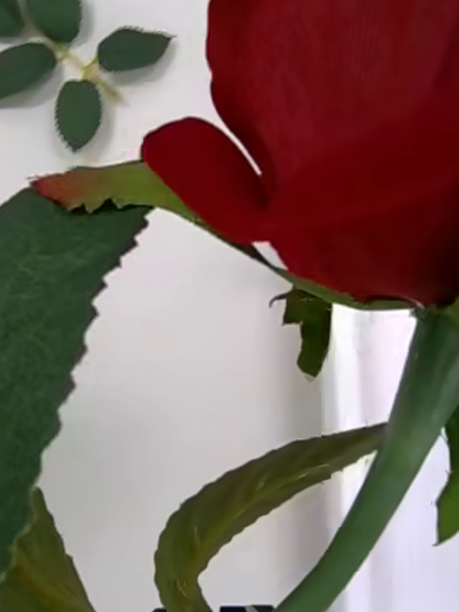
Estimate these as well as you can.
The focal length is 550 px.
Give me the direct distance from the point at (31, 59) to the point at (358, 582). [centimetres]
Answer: About 36.0 centimetres.
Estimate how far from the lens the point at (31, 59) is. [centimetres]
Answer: Approximately 33.5 centimetres.
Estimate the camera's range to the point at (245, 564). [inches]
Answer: Roughly 11.9 inches from the viewpoint.
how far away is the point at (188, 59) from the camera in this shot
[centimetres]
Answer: 33.3 centimetres, roughly.
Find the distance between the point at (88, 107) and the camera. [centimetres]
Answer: Depth: 32.7 centimetres.
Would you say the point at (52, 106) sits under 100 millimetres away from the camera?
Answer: nope
